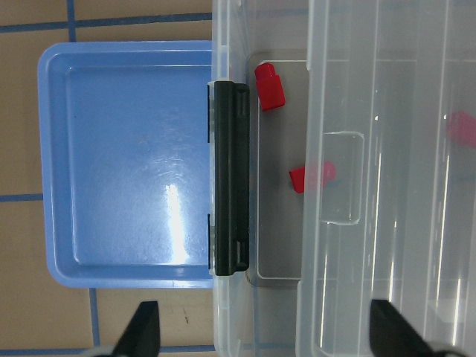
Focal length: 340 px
In the camera image, is the shallow blue plastic tray at (124, 146) up or down from the small red plastic block at (268, 81)?
down
Is the small red plastic block at (268, 81) too wide for the fingers, given they open to 55 mm? Return a boolean.
false
Relative to the small red plastic block at (268, 81), which way is the shallow blue plastic tray at (124, 146) in the photo: right or left?
left
